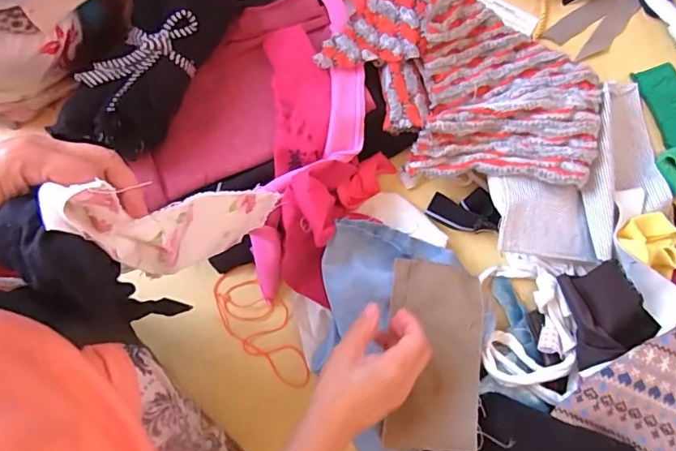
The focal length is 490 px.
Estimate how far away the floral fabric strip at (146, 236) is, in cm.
38.6
